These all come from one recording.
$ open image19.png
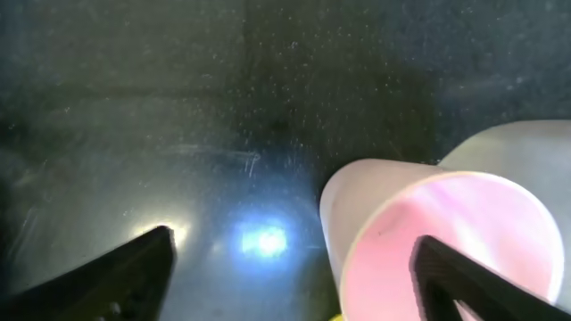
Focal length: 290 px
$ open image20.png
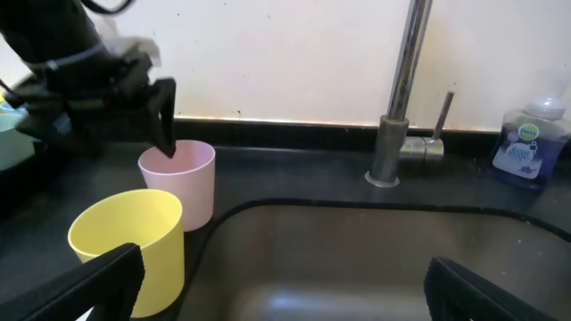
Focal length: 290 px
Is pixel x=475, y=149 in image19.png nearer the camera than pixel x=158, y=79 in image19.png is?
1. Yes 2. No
2

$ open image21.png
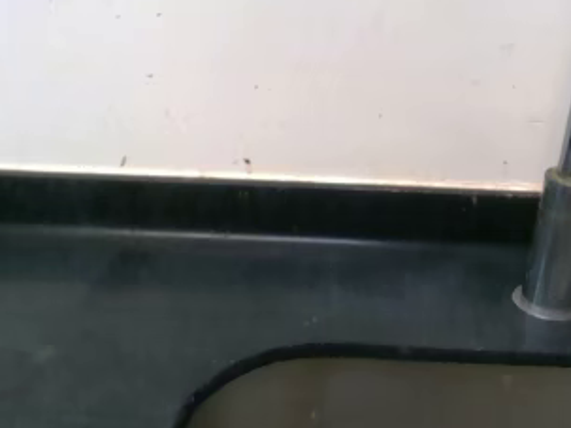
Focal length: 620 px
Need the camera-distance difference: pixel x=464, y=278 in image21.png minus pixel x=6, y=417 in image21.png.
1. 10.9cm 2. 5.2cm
1

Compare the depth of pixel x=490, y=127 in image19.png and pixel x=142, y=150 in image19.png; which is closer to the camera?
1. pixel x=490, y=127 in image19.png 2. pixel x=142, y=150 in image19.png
2

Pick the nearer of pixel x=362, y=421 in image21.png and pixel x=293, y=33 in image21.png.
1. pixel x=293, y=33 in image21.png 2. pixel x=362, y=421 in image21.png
2

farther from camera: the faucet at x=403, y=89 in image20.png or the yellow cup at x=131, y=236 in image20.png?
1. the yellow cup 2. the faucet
2

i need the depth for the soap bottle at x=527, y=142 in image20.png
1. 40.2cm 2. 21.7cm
1

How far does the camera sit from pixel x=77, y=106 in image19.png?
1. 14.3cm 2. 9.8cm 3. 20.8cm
1

